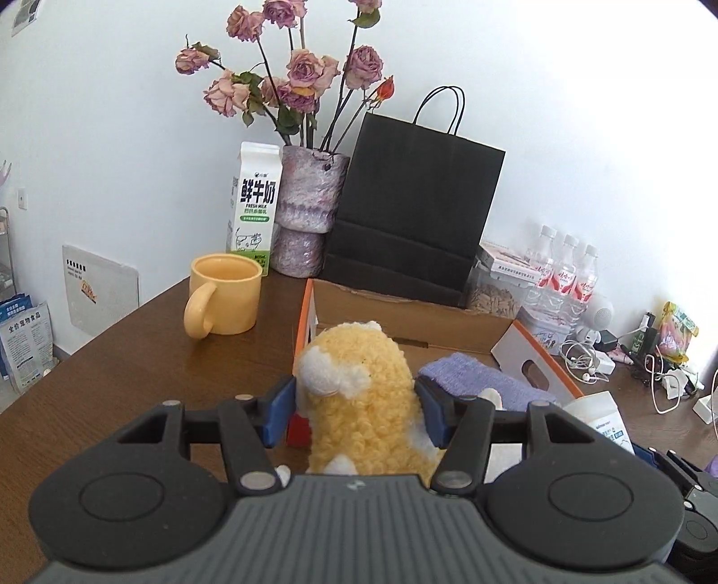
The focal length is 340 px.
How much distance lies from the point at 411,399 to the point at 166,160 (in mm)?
844

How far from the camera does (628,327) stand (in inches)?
26.05

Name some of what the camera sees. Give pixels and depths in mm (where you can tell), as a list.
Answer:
- milk carton (254, 207): 530 mm
- black paper bag (413, 216): 559 mm
- purple cloth (485, 382)
- red cardboard box (545, 362): 398 mm
- yellow mug (225, 294): 376 mm

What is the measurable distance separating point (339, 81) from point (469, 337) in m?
0.542

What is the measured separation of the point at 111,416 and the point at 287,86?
18.72 inches

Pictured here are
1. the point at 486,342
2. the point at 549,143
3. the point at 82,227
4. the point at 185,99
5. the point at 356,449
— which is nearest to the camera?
the point at 356,449

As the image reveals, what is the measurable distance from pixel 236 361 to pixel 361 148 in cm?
39.7

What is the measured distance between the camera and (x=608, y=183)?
559mm

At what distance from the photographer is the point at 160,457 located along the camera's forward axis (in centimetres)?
5.9

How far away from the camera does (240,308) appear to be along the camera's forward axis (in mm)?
399

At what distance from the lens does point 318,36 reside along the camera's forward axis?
0.538 metres

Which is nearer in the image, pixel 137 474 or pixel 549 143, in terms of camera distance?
pixel 137 474

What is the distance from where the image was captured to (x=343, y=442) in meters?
0.114

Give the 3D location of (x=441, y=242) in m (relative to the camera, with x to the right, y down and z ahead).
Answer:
(0.147, -0.100, 0.563)

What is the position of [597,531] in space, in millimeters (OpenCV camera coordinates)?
(41, 40, 36)

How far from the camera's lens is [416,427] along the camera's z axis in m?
0.120

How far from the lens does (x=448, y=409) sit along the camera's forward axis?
0.102 metres

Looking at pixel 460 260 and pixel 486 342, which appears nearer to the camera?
pixel 486 342
